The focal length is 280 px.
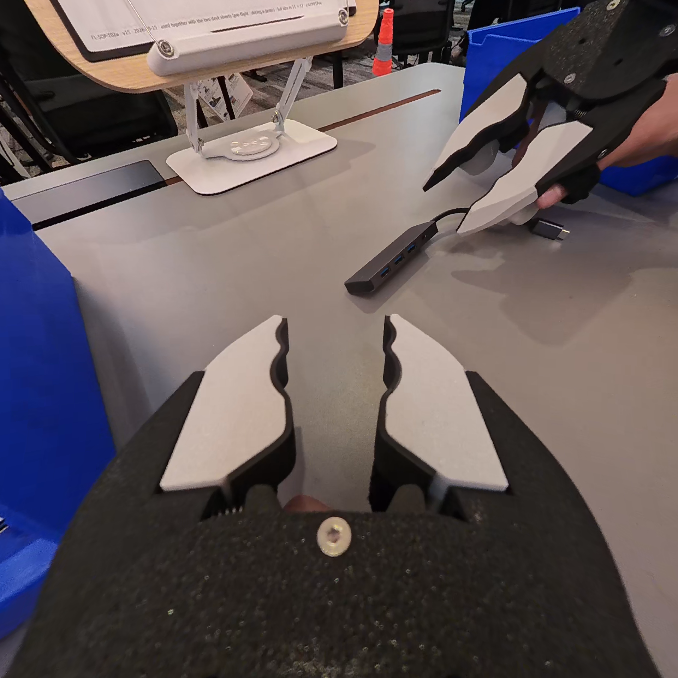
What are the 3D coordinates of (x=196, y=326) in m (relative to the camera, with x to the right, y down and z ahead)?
(-0.117, -0.011, 0.235)

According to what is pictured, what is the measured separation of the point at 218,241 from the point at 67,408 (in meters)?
0.210

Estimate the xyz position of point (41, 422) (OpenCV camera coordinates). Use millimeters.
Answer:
(-128, 36, 122)

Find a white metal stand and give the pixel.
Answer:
(253, 154)

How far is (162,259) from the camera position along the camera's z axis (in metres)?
0.290

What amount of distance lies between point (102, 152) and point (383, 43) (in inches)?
57.23

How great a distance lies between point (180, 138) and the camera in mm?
488

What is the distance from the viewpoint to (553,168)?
0.188 metres

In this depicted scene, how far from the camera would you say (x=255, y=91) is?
317.4 centimetres

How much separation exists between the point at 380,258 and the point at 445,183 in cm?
18.1

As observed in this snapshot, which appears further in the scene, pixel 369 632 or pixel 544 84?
pixel 544 84

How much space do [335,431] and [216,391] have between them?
0.352 ft

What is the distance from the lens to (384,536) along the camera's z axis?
0.160ft

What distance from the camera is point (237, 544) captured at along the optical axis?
48mm

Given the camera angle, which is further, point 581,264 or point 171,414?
point 581,264

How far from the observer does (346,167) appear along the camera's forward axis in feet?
1.269

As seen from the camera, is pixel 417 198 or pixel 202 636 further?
pixel 417 198

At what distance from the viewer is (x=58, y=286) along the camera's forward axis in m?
0.229
